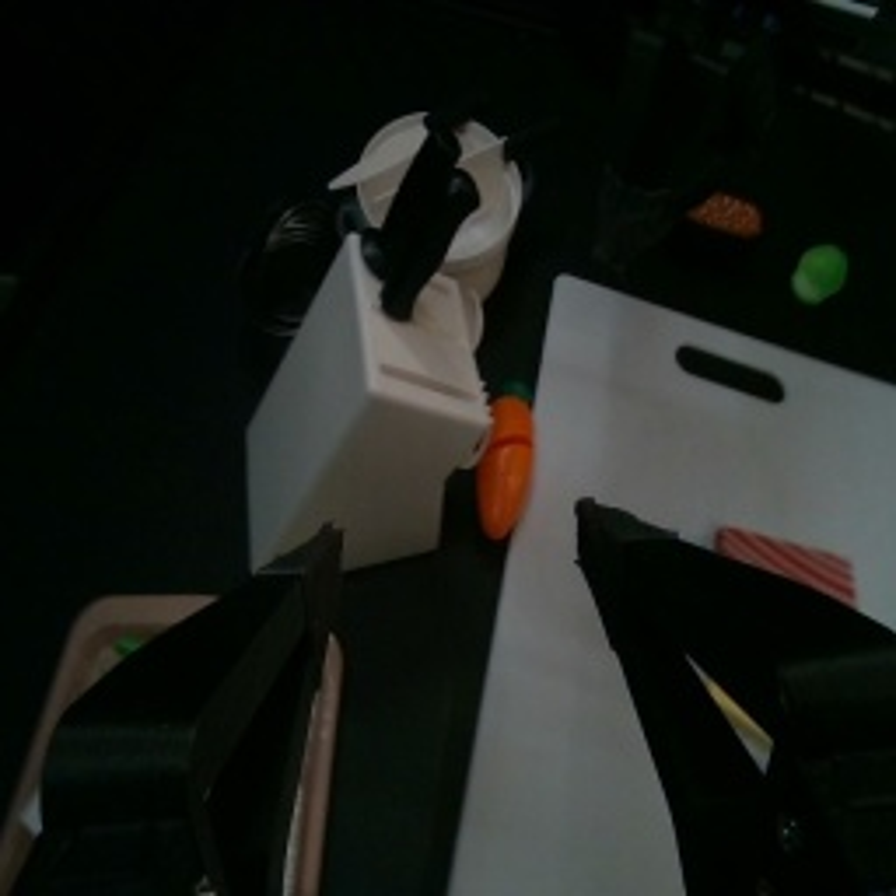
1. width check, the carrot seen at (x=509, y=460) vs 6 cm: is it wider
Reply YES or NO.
NO
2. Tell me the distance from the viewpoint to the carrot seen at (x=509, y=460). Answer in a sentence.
The carrot seen at (x=509, y=460) lies at roughly 33.5 cm from the camera.
